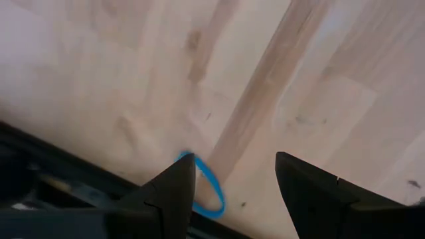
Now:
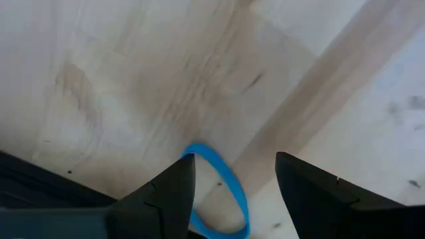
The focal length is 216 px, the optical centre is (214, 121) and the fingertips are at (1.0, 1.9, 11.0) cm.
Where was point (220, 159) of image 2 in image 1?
[198, 158]
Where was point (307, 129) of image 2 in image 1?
[243, 138]
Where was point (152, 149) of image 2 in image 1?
[163, 157]
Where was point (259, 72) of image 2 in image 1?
[209, 112]
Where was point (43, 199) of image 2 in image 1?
[110, 186]
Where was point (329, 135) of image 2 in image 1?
[258, 141]
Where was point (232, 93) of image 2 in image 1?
[198, 123]
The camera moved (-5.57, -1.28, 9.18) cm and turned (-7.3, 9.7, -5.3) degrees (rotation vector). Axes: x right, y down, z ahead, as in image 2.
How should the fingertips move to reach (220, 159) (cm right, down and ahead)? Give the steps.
In image 1: (198, 158)
Lens distortion: small
With the camera's turn undone = (198, 158) rotated by (7.3, -9.7, 5.3) degrees = (159, 127)
Parallax in x = 159 − 220 = -61 px
Pixels from centre = 159 − 214 = -55 px
Depth = (focal length × move right − pixels from centre × move ahead) ÷ parallax = (216 × (-5.57) − (-55) × 9.18) ÷ (-61) = (-1203.12 − (-504.9)) ÷ (-61) = -698.22 ÷ (-61) = 11.4 cm
Right of the camera = (x − centre x) × depth ÷ focal length = (220 − 214) × 11.4 ÷ 216 = 0.3 cm
Down from the camera = (y − centre y) × depth ÷ focal length = (159 − 121) × 11.4 ÷ 216 = 2.0 cm
From the fingertips = (right, down, depth) − fingertips = (0.3, 2.0, 11.4) − (1.0, 1.9, 11.0) = (-0.7, 0.1, 0.4) cm
If I closed now, would that point be between the fingertips? yes
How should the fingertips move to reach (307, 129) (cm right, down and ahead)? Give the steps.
In image 1: (243, 138)
Lens distortion: small
With the camera's turn undone = (243, 138) rotated by (7.3, -9.7, 5.3) degrees = (206, 111)
Parallax in x = 206 − 307 = -101 px
Pixels from centre = 206 − 214 = -8 px
Depth = (focal length × move right − pixels from centre × move ahead) ÷ parallax = (216 × (-5.57) − (-8) × 9.18) ÷ (-101) = (-1203.12 − (-73.44)) ÷ (-101) = -1129.68 ÷ (-101) = 11.2 cm
Right of the camera = (x − centre x) × depth ÷ focal length = (307 − 214) × 11.2 ÷ 216 = 4.8 cm
Down from the camera = (y − centre y) × depth ÷ focal length = (129 − 121) × 11.2 ÷ 216 = 0.4 cm
From the fingertips = (right, down, depth) − fingertips = (4.8, 0.4, 11.2) − (1.0, 1.9, 11.0) = (3.8, -1.5, 0.2) cm
If I closed now, would that point be between the fingertips? maybe
